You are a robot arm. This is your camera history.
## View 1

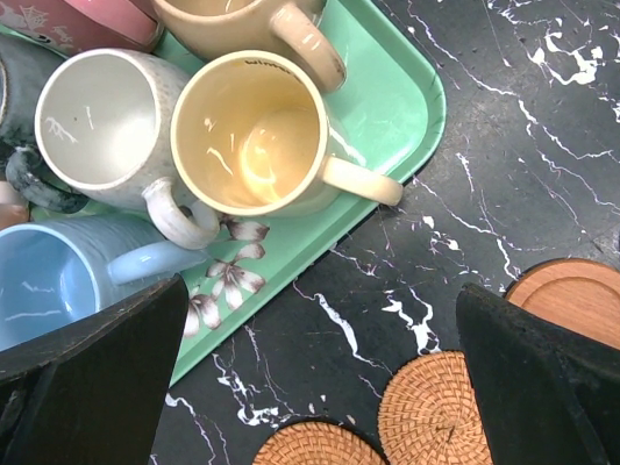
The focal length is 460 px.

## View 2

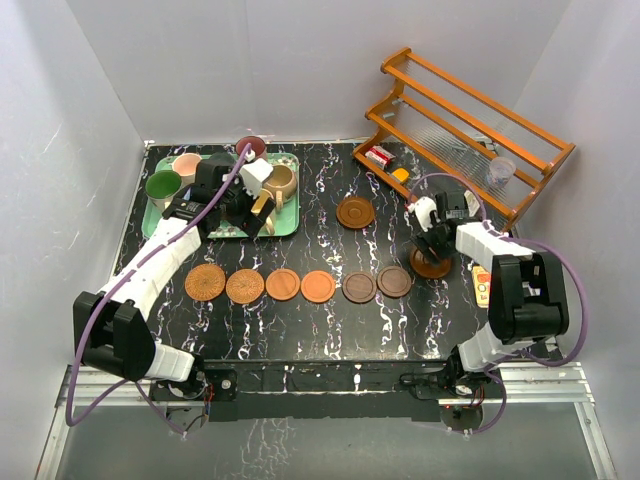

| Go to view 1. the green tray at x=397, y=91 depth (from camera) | 11.8 inches |
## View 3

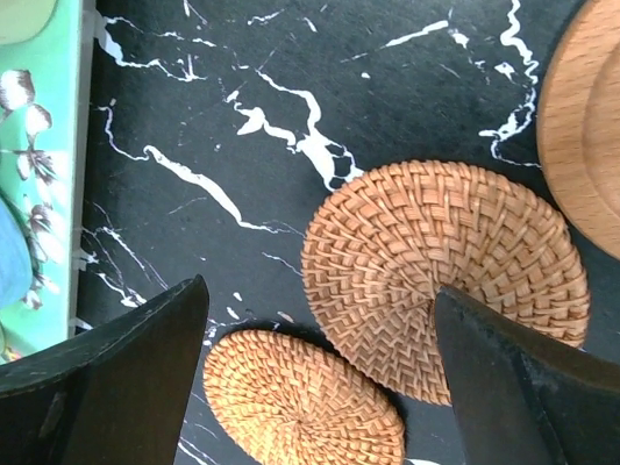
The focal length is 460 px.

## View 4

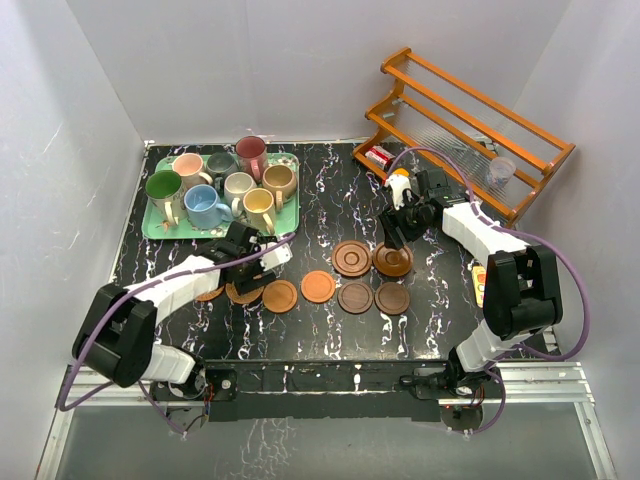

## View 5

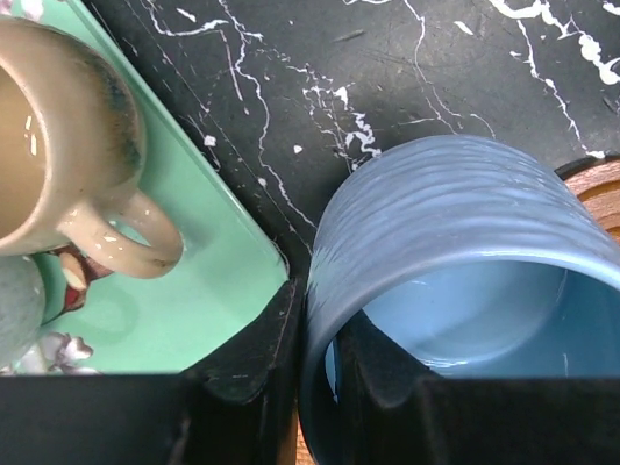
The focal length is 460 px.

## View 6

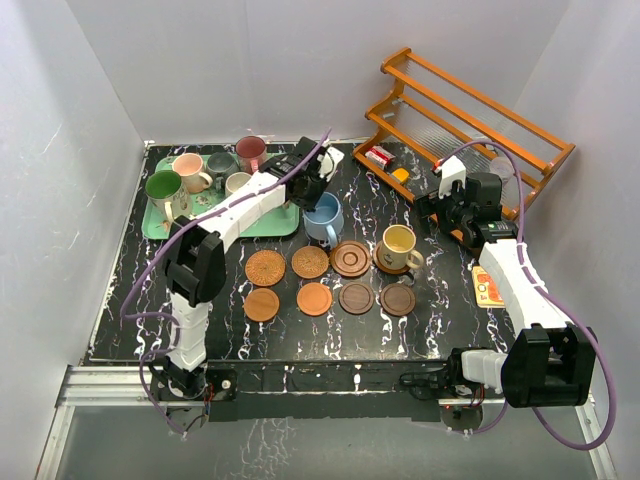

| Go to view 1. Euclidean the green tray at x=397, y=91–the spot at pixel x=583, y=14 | 4.8 inches |
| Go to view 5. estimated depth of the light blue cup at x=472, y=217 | 3.9 inches |
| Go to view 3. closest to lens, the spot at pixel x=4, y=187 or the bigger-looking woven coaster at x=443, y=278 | the bigger-looking woven coaster at x=443, y=278 |
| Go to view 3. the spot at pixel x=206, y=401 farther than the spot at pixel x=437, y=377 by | 3.5 inches |
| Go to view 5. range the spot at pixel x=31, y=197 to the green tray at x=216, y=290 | 4.2 inches |
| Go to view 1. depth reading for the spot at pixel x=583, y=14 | 10.9 inches |
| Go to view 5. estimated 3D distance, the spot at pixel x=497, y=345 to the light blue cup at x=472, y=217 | 3.1 inches |
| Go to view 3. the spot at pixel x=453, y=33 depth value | 4.7 inches |
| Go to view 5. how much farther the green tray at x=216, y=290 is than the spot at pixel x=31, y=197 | 1.4 inches |
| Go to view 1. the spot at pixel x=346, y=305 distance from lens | 12.4 inches |
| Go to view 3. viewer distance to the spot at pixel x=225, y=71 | 6.0 inches |
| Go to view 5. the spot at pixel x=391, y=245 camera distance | 4.1 inches |
